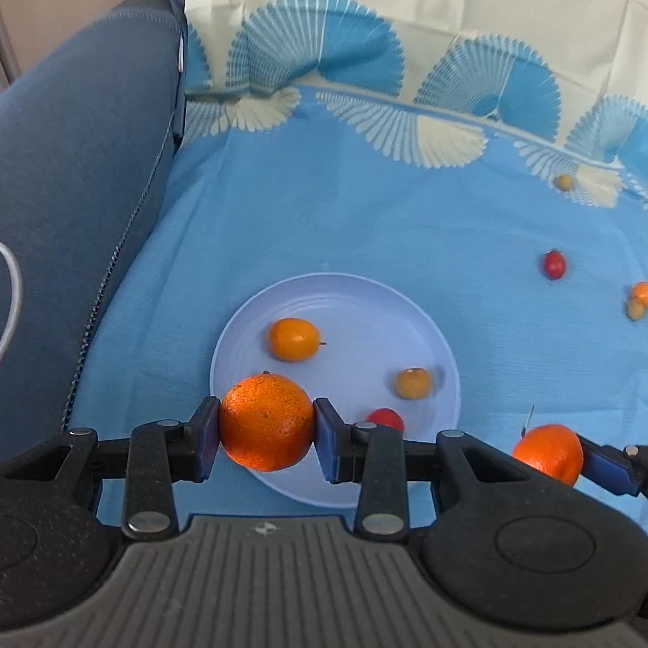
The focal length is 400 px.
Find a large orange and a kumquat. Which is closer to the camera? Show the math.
Large orange: at (266, 421), depth ~ 12.4 cm
Kumquat: at (293, 339), depth ~ 29.4 cm
Depths: 12.4 < 29.4
Answer: large orange
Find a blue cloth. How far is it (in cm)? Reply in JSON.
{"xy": [333, 210], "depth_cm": 40.1}
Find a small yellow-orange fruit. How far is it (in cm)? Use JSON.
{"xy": [413, 383], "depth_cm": 28.3}
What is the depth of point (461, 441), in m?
0.089
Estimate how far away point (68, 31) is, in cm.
58.5
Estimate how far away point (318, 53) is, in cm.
44.6
